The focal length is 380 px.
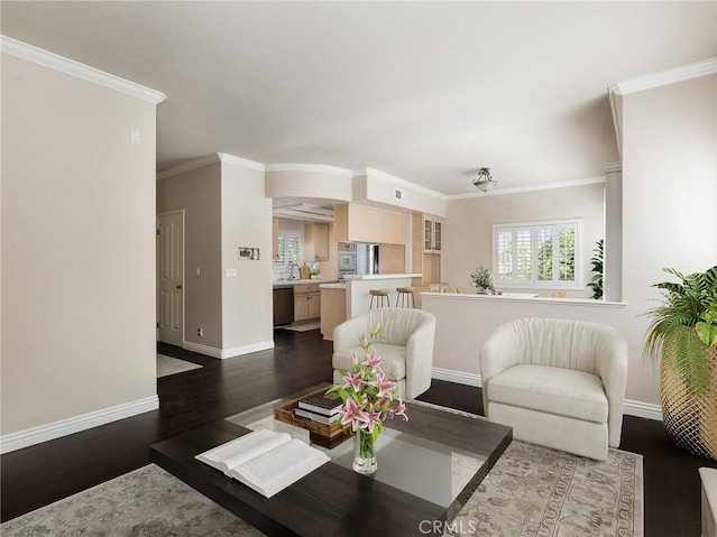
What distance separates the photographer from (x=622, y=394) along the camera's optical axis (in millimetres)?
2356

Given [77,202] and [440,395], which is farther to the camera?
[440,395]

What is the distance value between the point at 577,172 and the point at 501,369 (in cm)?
482

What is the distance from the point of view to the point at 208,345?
215 inches

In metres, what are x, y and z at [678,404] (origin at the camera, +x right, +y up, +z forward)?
(2.18, -0.93, 2.61)

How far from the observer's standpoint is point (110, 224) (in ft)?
10.5

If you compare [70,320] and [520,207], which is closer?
[70,320]

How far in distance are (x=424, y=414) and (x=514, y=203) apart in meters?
6.36

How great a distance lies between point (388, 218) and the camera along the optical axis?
287 inches

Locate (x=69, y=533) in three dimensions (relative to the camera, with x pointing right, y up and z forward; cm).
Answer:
(-139, -127, 184)

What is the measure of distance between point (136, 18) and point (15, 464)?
2.95 meters

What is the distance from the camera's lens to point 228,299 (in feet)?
17.4

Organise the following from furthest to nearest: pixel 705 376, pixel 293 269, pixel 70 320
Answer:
pixel 293 269 → pixel 70 320 → pixel 705 376

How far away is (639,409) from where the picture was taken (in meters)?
3.22

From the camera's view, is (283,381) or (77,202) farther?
(283,381)

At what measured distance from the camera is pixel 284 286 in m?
7.77

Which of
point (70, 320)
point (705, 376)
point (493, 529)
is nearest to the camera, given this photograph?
point (493, 529)

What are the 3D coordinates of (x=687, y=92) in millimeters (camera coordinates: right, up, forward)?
(2636, 1413, 3068)

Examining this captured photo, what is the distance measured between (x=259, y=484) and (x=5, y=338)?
239 centimetres

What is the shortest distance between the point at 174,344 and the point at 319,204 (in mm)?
3246

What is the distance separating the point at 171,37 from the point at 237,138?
1973 mm

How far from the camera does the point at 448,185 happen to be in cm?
730

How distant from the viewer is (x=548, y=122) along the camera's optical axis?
13.6 ft
